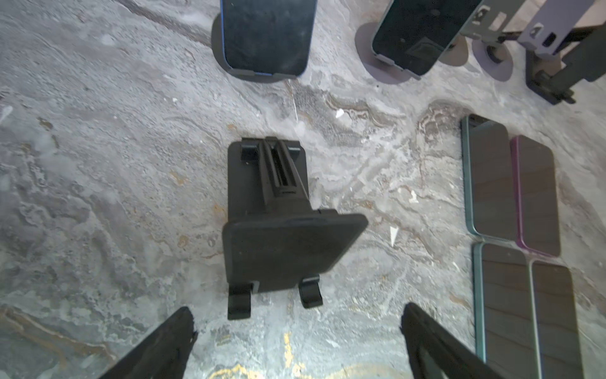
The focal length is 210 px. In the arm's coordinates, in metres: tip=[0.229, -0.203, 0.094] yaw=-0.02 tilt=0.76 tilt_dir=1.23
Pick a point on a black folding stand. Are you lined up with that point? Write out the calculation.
Black folding stand: pixel (278, 229)
Spot straight below the gripper: (275, 292)
Gap right in the picture ≈ -0.013 m
Gap up in the picture ≈ 0.034 m
Picture right, in the arm's axes = (cos(yaw), sin(yaw)) = (cos(-0.02), sin(-0.02)) = (1.000, -0.020)
Picture up, in the arm's axes = (-sin(yaw), cos(yaw)) = (0.020, 1.000)
Move = gap right × picture right + gap up × picture up = -0.013 × (1.000, -0.020) + 0.034 × (0.020, 1.000) = (-0.012, 0.034) m
Goal = tip + move = (0.229, -0.203) + (-0.012, 0.034) = (0.217, -0.169) m
Distance to move = √((-0.012)² + 0.034²) = 0.036 m
Lined up (within 0.02 m)? 0.036 ≥ 0.02, so no
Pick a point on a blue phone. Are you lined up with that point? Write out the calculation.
Blue phone: pixel (267, 35)
Spot straight below the gripper: (275, 292)
Gap right in the picture ≈ -0.014 m
Gap up in the picture ≈ 0.175 m
Picture right, in the arm's axes = (cos(yaw), sin(yaw)) = (cos(-0.02), sin(-0.02)) = (1.000, -0.020)
Picture up, in the arm's axes = (-sin(yaw), cos(yaw)) = (0.020, 1.000)
Move = gap right × picture right + gap up × picture up = -0.014 × (1.000, -0.020) + 0.175 × (0.020, 1.000) = (-0.011, 0.175) m
Goal = tip + move = (0.229, -0.203) + (-0.011, 0.175) = (0.218, -0.028) m
Distance to move = √((-0.011)² + 0.175²) = 0.175 m
Lined up (within 0.02 m)? 0.175 ≥ 0.02, so no
